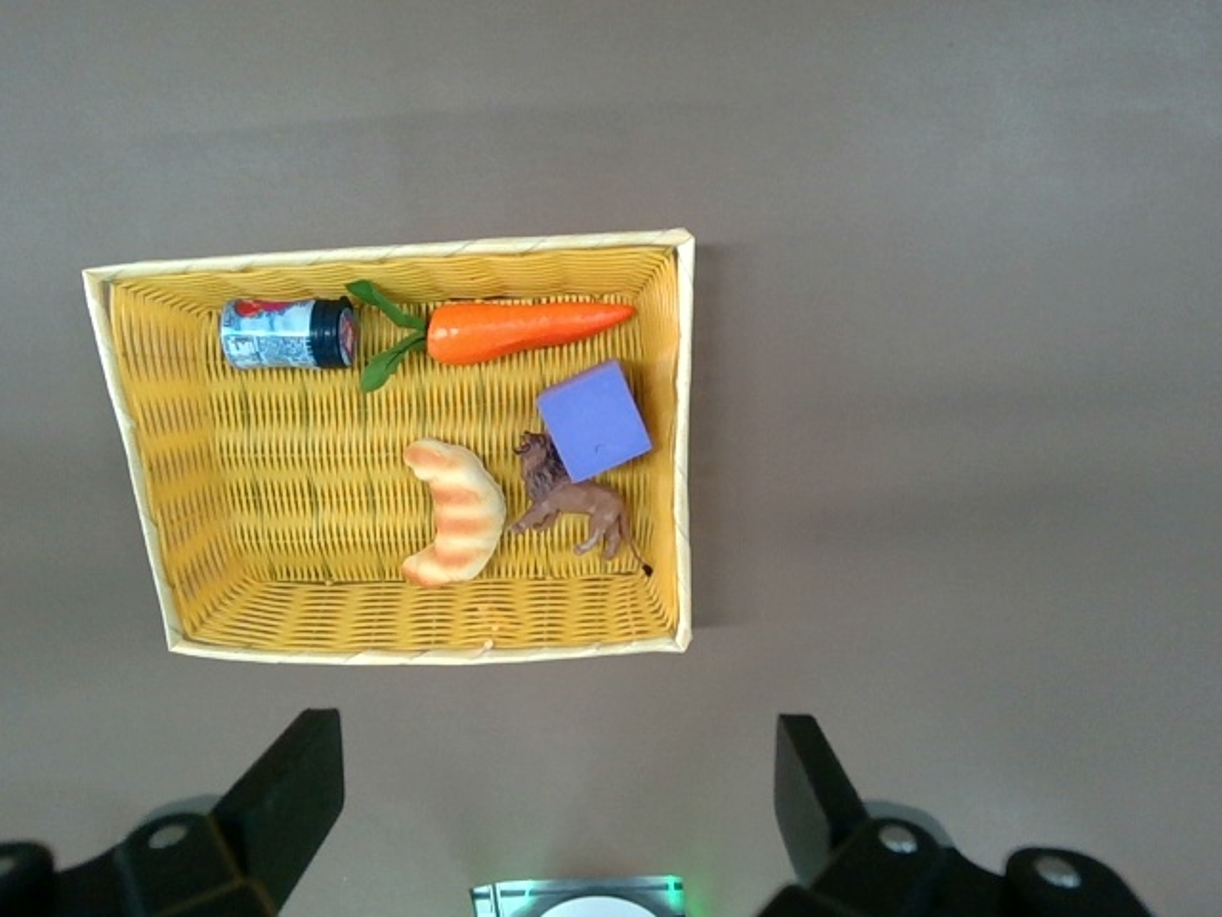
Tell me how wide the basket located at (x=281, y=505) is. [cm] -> 38 cm
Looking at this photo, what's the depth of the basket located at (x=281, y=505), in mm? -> Estimated at 574 mm.
